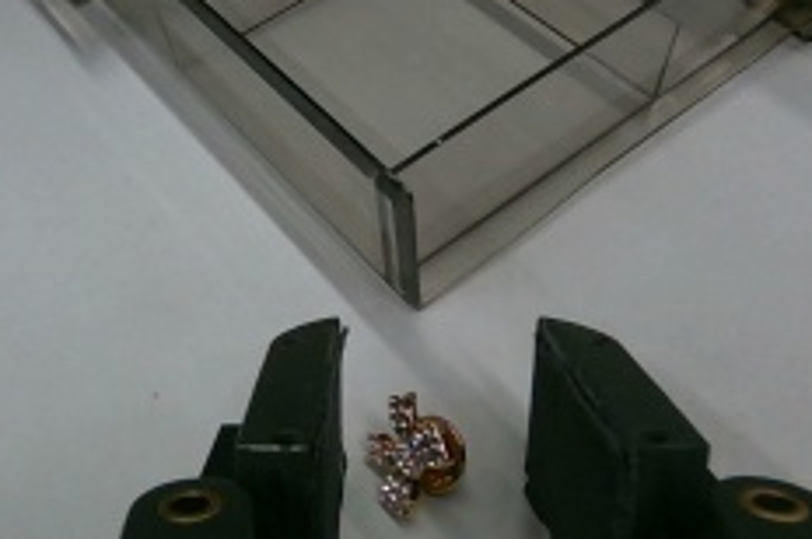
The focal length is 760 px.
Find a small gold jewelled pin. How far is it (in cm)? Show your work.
Location: (414, 453)
Edge pixels: (379, 495), (444, 417)
Size in the image = sqrt((444 - 379)**2 + (495 - 417)**2) = 102 px
True size ~ 1.4 cm
Depth = focal length * true size / size in the image = 760 * 1.4 / 102 = 10.4 cm
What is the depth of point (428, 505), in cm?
11.1
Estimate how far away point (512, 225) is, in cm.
13.5
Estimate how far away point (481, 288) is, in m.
0.130
